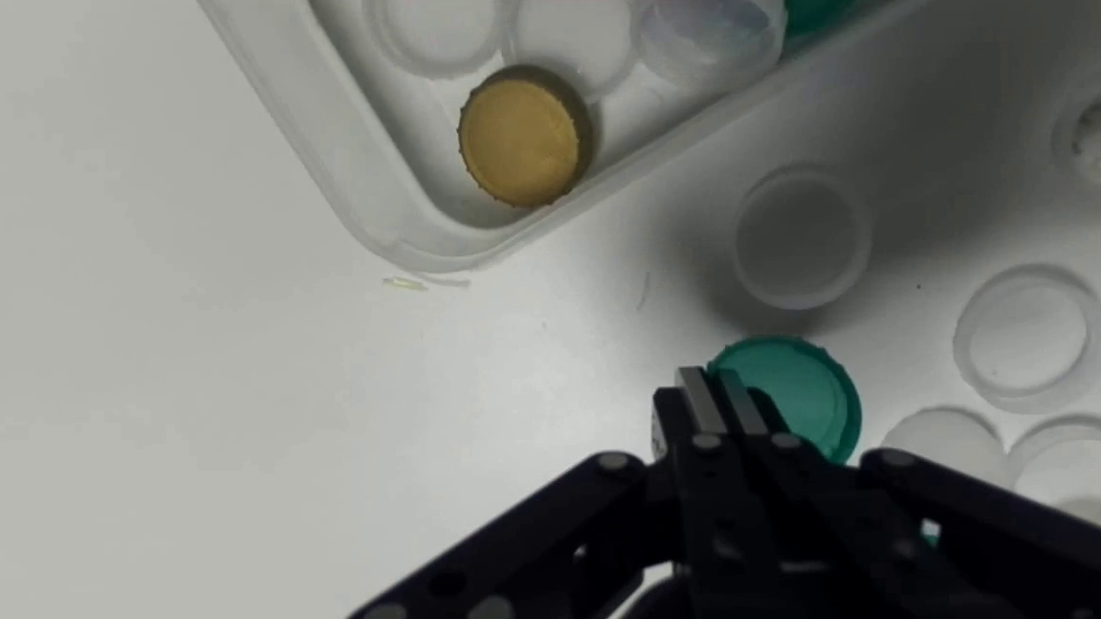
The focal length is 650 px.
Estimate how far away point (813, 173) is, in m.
0.20
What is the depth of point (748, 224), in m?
0.20
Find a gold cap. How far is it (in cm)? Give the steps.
Location: (523, 139)
Edges: (485, 80), (565, 193)
Size in the image = √((565 − 485)² + (193 − 80)²) = 138 px
Actual size ≈ 3.8 cm
Depth = focal length × actual size ÷ size in the image = 650 × 3.8 ÷ 138 = 17.9 cm
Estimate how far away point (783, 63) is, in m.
0.19
